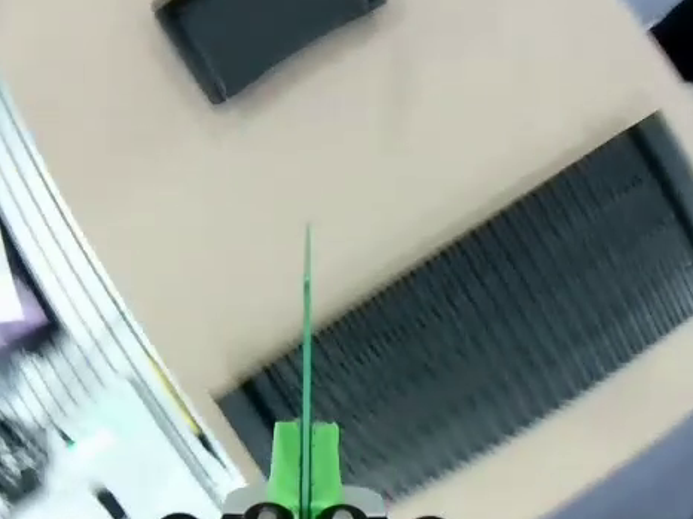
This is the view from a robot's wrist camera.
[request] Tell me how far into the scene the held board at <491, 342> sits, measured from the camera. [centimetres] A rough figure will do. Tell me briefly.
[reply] The estimated depth of the held board at <491, 342> from the camera is 45 centimetres.
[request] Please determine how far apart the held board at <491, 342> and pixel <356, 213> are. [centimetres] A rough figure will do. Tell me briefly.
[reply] The actual distance between the held board at <491, 342> and pixel <356, 213> is close to 17 centimetres.
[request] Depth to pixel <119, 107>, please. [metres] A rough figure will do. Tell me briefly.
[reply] The distance from the camera to pixel <119, 107> is 0.50 metres.
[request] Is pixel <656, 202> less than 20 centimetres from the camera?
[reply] No
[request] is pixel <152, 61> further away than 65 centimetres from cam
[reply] No
